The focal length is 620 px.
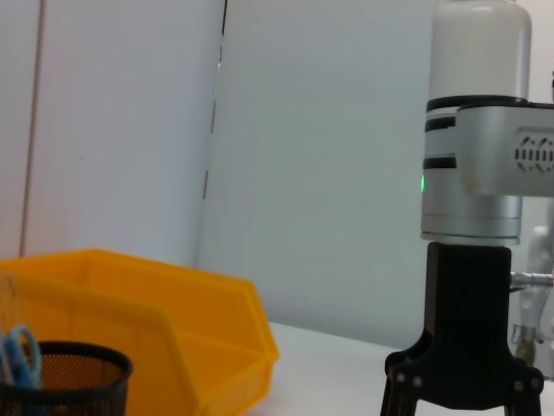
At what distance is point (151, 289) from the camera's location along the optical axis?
0.59 m

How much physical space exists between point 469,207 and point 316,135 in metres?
0.58

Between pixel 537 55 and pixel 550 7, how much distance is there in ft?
0.63

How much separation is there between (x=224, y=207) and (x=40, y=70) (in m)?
0.42

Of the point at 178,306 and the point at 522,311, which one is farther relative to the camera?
the point at 522,311

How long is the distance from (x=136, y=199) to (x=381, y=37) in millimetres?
402

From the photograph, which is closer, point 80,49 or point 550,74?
point 80,49

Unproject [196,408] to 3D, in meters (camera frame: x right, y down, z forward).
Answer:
(-0.056, 0.139, 0.429)

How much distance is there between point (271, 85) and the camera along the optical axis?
0.92 meters

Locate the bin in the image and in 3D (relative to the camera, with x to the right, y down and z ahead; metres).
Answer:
[169,353], at (-0.075, 0.102, 0.436)

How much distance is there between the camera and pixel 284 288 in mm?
920

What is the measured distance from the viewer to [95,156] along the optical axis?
66.9 centimetres

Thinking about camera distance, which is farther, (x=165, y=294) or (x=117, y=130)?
(x=117, y=130)

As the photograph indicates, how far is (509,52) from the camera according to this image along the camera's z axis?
1.088ft

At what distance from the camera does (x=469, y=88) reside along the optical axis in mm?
333

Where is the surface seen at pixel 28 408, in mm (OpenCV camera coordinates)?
(-125, 101, 315)

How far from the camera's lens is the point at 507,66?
331mm

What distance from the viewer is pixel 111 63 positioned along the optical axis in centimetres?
67.4
